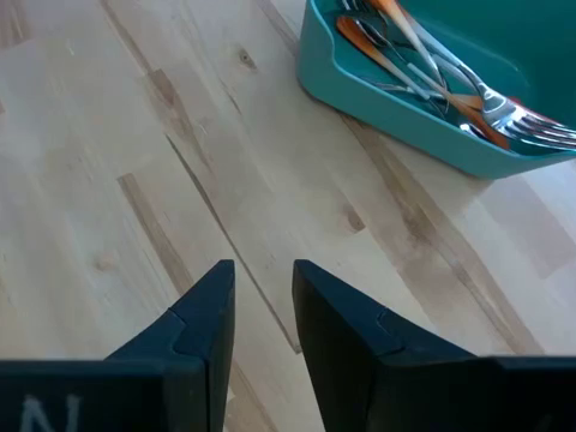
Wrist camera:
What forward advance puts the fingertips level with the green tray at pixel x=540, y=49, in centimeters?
That'd be 22.9cm.
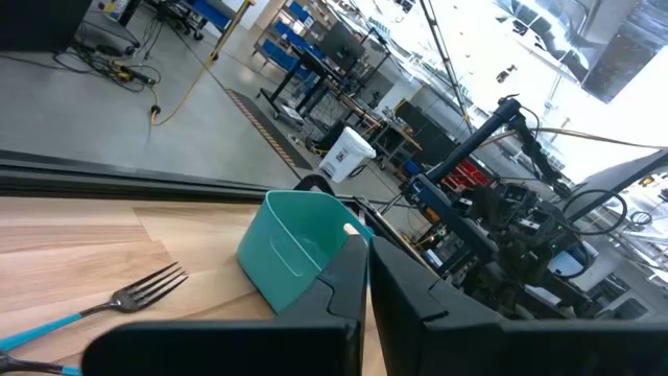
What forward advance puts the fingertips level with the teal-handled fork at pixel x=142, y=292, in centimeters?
That'd be 12.1cm.
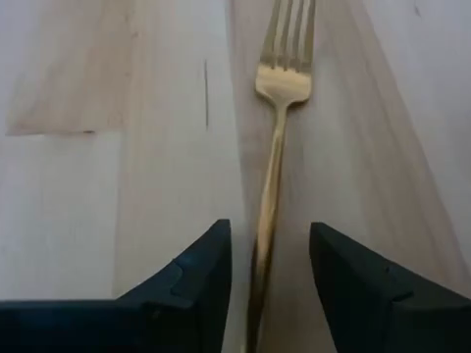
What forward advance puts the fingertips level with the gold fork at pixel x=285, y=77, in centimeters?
That'd be 4.7cm.
